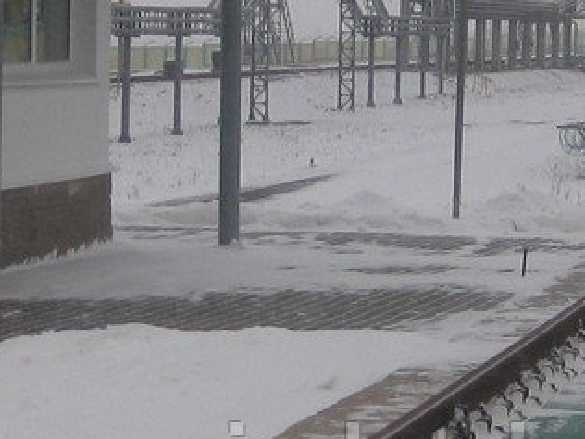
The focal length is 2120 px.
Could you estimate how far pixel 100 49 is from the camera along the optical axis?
14.4m

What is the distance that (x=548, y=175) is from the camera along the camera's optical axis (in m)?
37.8

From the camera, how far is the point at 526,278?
13.1 meters

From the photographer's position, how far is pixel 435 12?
73.4 m

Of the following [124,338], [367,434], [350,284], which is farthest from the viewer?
[350,284]

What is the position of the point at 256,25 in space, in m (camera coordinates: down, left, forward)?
(-5.12, 0.95, 55.77)

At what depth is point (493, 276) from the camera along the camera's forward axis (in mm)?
13182

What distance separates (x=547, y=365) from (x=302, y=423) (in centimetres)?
203

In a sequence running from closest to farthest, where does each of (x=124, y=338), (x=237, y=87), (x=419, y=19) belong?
(x=124, y=338) → (x=237, y=87) → (x=419, y=19)

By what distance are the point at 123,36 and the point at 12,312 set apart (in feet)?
96.3

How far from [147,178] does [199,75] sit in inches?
1454

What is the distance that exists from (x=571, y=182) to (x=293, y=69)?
129 feet

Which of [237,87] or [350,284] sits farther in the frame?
[237,87]

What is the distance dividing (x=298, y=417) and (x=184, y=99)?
5060 cm

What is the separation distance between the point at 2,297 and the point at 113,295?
632 millimetres

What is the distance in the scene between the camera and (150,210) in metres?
18.1

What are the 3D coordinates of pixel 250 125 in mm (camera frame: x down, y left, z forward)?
(-2197, 969, 49304)

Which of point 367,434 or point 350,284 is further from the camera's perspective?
point 350,284

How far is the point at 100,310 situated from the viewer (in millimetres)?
11577

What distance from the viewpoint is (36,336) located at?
10.3 m

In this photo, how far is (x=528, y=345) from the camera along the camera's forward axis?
9.57 metres

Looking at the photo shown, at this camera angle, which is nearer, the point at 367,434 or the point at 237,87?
the point at 367,434

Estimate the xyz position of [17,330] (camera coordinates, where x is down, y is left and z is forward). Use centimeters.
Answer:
(56, 138, 1073)
